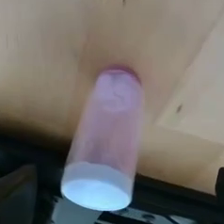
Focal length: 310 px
Which would the camera see as farther away: the pink bottle near (103,139) or the surface at (198,146)?
surface at (198,146)
Does the surface at (128,5) fall at a range of less than 27 cm from the camera? (yes/no)
yes
What's the z-distance of the surface at (110,14) from the camera (centimetres)?
12.6
Which one is closer up, the surface at (147,112) or the surface at (99,42)?
surface at (99,42)
Quick one: depth of the surface at (28,38) (centimetres)?
14.1
Please tell me the depth of the surface at (28,9) as seen from the camera. Answer in centimetres.
13.0
